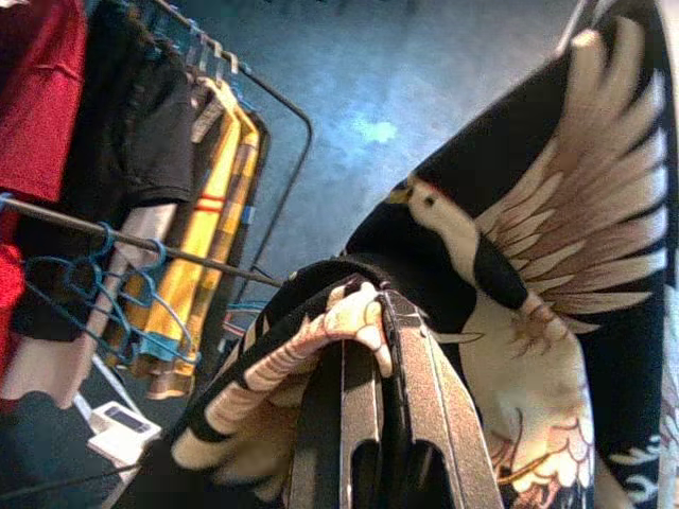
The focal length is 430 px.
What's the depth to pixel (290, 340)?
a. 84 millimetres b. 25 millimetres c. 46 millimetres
a.
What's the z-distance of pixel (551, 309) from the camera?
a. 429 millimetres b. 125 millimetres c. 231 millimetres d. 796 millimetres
b.
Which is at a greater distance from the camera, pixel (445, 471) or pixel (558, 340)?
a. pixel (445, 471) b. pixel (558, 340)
b.
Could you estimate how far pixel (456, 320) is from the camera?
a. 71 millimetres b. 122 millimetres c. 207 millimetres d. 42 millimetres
b.
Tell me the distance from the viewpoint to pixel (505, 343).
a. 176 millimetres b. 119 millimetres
b.
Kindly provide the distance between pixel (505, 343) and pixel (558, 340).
16 millimetres
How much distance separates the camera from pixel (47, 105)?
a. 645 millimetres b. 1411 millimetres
a.
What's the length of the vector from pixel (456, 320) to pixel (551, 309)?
29 millimetres
